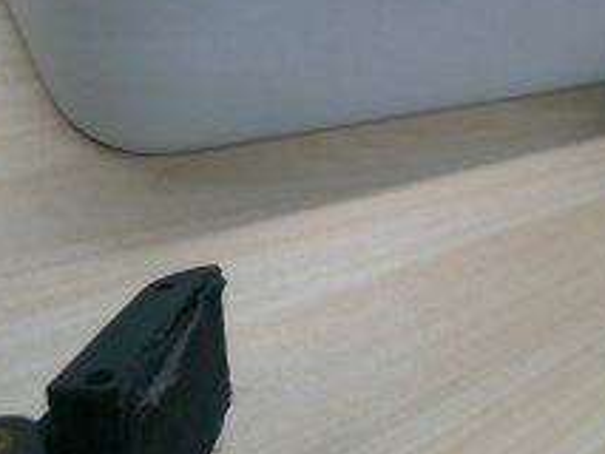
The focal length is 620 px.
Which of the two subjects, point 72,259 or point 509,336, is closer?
point 72,259

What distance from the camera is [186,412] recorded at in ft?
0.28

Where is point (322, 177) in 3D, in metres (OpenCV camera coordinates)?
(0.008, -0.018, 0.222)

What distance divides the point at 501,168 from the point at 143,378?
22.0cm

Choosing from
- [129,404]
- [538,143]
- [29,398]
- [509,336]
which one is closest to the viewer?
[129,404]

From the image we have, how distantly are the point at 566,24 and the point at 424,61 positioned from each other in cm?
7.0

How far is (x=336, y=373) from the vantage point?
0.18m

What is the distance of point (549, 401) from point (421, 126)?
124 mm

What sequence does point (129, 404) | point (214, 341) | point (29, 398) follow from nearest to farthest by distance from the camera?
point (129, 404)
point (214, 341)
point (29, 398)

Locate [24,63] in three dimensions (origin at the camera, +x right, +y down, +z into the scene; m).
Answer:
(-0.088, -0.052, 0.212)

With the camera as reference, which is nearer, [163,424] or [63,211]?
[163,424]

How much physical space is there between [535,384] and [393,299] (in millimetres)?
56

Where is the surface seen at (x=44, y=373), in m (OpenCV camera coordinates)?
(-0.061, 0.035, 0.154)

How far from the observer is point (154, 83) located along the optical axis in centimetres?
17.6

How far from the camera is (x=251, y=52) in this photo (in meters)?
0.18

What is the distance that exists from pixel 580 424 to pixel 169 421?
0.532 feet

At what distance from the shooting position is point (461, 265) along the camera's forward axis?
8.59 inches

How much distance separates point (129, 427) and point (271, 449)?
3.82 inches

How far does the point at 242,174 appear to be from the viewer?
0.21m

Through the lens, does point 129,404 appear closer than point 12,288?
Yes

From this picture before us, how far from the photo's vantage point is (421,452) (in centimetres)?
16.9

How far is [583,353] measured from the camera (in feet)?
0.69

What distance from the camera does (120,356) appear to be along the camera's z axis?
73 millimetres
